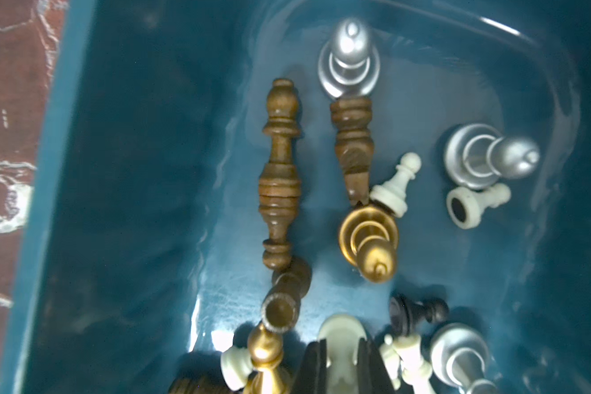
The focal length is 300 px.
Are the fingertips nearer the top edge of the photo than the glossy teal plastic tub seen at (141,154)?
No.

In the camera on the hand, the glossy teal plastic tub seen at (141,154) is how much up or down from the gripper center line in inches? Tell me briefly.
Offset is 2.3 inches up.

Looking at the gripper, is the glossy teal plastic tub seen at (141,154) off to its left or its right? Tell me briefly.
Going by the photo, left.

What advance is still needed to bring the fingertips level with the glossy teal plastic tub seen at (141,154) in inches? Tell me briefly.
Still 0.6 inches.

